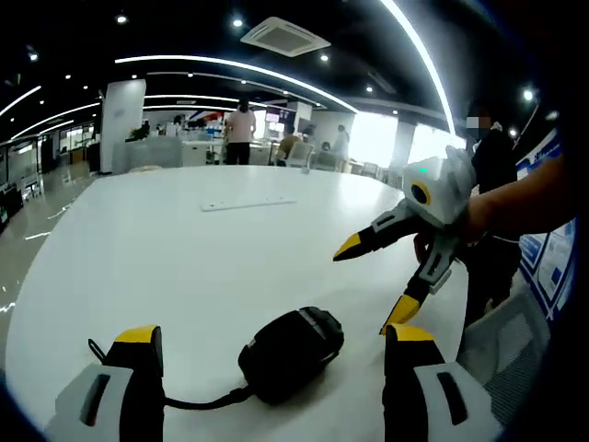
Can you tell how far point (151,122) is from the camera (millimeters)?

4117 mm

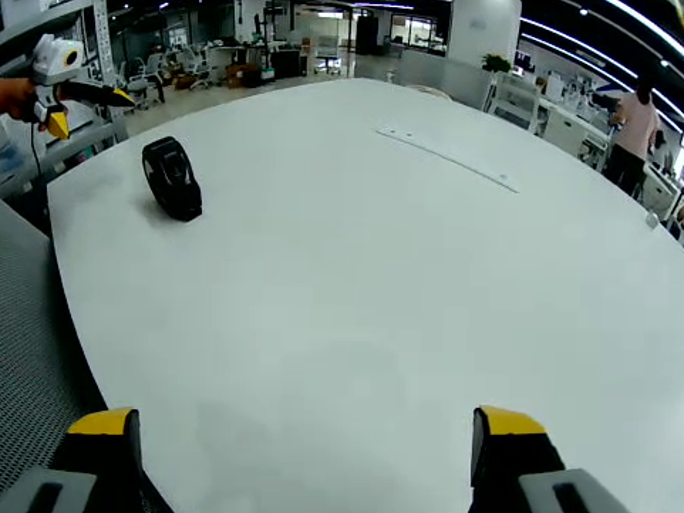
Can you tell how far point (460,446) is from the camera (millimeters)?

165 mm

